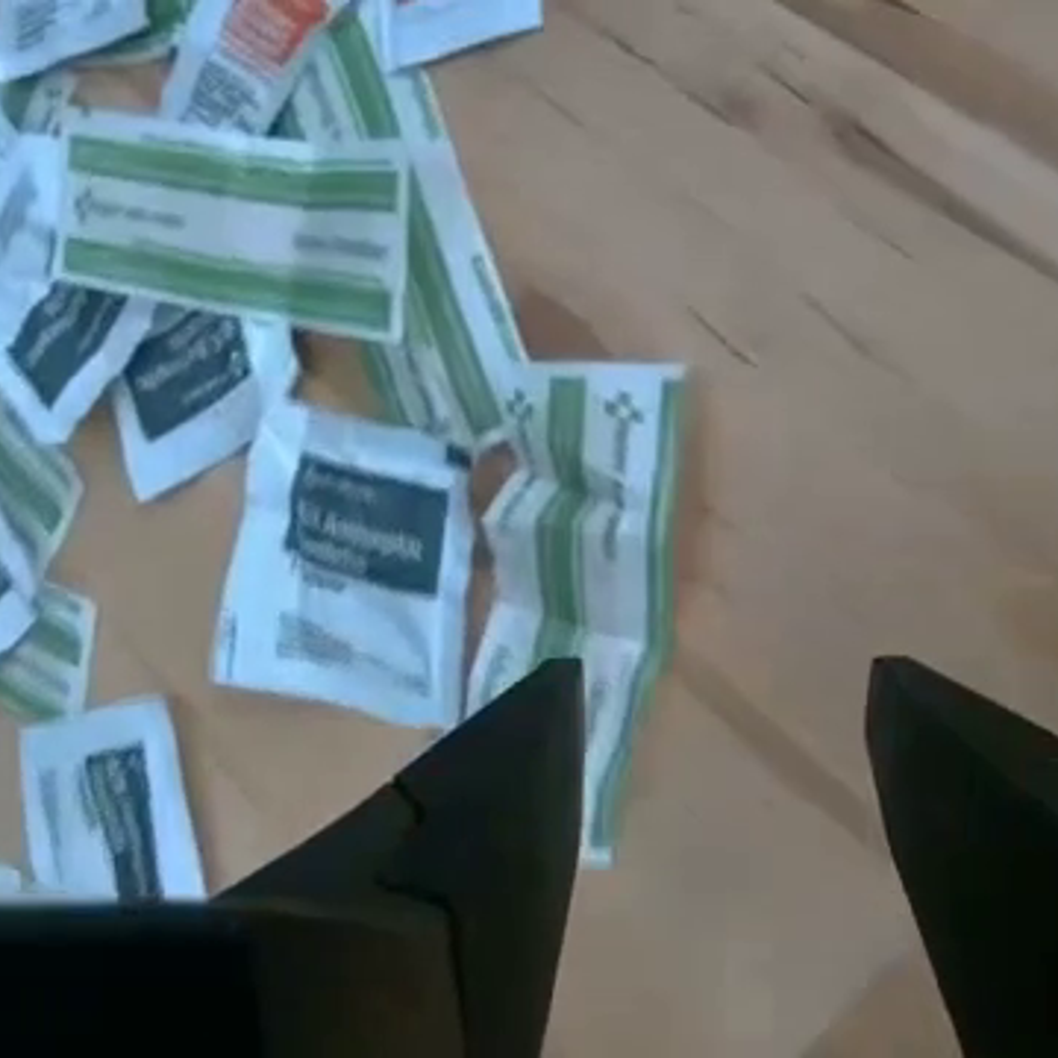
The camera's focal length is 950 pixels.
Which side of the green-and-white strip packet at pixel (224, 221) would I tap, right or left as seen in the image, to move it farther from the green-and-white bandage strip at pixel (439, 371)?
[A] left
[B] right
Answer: B
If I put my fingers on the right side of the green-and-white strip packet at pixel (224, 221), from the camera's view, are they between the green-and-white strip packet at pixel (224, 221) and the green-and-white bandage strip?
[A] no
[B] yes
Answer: B
